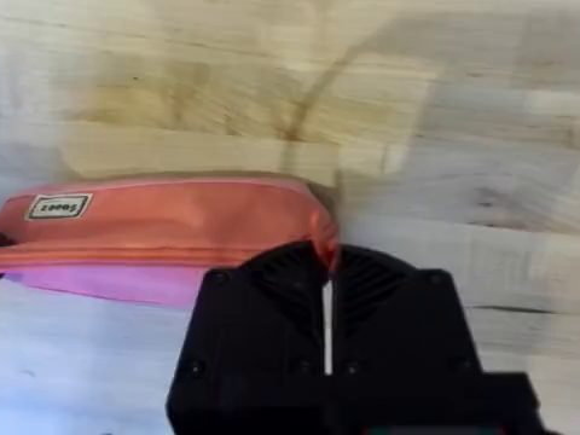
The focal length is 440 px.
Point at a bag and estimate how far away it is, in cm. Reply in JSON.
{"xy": [161, 224], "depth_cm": 23.6}
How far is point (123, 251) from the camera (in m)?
0.230
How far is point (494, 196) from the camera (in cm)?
29.4
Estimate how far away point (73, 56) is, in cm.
29.8
